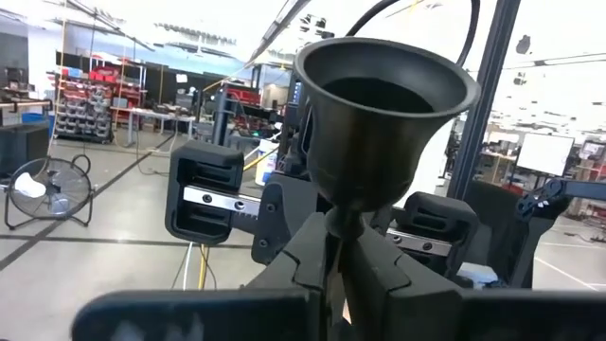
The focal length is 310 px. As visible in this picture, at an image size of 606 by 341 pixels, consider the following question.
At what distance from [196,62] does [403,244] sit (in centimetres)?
484.1

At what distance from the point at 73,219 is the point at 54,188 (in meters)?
0.395

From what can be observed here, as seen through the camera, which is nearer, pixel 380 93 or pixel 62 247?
pixel 380 93

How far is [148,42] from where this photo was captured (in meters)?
4.259

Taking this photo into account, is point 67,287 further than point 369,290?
Yes

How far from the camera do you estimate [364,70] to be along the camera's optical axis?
0.088 metres

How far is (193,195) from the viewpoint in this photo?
187mm

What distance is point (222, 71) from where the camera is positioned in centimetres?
447.9

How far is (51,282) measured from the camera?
2.018 meters

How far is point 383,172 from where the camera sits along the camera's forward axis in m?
0.072

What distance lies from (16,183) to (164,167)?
2.154 meters

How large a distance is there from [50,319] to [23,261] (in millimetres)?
749

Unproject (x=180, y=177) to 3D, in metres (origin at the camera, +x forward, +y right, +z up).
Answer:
(0.185, -0.076, -0.002)

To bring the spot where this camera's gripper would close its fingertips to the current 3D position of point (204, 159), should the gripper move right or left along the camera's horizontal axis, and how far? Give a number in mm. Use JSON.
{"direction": "left", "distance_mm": 70}

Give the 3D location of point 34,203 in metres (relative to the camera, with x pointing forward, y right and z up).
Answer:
(2.812, -2.513, -0.273)

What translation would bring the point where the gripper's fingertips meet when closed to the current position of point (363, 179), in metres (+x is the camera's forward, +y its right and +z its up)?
(-0.036, 0.004, 0.018)

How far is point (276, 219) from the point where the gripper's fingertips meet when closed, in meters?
0.071

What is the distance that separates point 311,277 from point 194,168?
0.472 ft

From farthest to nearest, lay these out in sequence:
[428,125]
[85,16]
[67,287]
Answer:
[85,16]
[67,287]
[428,125]

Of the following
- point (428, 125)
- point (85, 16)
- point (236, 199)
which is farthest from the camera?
point (85, 16)

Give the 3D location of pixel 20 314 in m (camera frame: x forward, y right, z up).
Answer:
(1.737, -1.627, -0.800)

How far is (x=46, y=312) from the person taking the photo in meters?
1.777

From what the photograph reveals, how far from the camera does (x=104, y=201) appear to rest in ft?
11.118

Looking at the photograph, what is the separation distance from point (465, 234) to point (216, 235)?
156mm

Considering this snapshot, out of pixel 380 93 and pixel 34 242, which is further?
pixel 34 242

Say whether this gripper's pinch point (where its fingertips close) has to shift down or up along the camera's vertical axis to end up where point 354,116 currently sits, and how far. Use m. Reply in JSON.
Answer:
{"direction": "up", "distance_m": 0.031}

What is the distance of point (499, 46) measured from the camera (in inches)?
20.76
